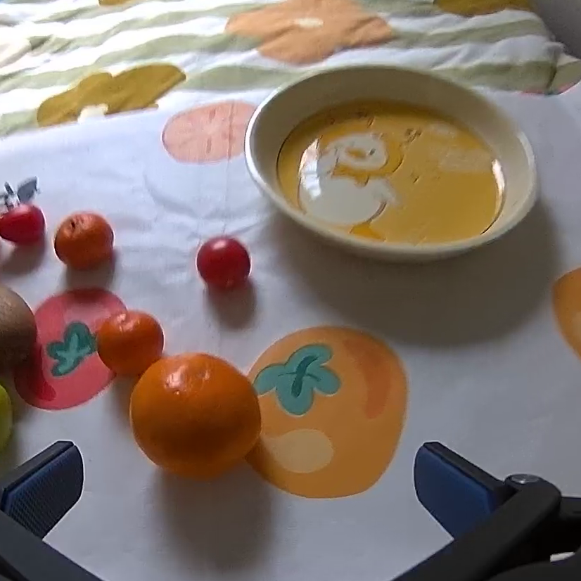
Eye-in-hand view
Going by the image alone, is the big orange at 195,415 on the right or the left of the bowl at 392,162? Left
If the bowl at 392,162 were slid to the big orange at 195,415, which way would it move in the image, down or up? Down
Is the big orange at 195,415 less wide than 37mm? No
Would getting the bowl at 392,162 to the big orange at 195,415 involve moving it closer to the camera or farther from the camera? Closer
